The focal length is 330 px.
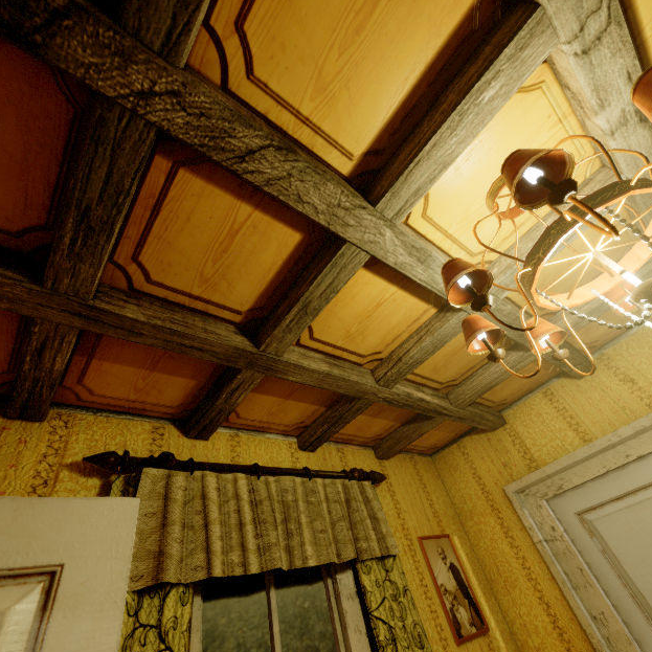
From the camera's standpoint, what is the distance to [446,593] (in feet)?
8.14

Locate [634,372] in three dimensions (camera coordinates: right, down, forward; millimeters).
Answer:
(2310, 344, 2527)

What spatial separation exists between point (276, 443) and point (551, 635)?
95.4 inches

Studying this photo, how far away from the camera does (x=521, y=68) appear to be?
1020mm

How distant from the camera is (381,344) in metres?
2.03

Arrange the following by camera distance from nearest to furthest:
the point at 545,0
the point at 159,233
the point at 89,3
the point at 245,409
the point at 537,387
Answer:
the point at 89,3 < the point at 545,0 < the point at 159,233 < the point at 245,409 < the point at 537,387

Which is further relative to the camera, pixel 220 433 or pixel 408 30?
pixel 220 433

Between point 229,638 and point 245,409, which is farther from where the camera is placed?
point 245,409

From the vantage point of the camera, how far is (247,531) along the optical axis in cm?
174

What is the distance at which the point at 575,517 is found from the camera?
258 cm

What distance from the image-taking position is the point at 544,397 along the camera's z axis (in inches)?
116

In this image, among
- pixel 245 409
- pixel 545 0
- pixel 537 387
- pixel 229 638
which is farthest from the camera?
pixel 537 387

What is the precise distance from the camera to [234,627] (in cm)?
166

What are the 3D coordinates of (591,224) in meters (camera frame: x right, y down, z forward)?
(0.68, -0.26, 0.86)

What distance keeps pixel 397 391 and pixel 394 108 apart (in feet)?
5.36

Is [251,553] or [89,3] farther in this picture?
[251,553]

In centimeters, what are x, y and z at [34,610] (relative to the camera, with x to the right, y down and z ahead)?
(-61, 59, 70)

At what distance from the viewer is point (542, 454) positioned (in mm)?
2820

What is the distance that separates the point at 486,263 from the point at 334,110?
3.63ft

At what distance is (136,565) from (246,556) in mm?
498

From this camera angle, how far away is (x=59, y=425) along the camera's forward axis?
66.3 inches

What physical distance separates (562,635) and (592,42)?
3.47 meters

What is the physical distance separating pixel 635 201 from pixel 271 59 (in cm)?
169
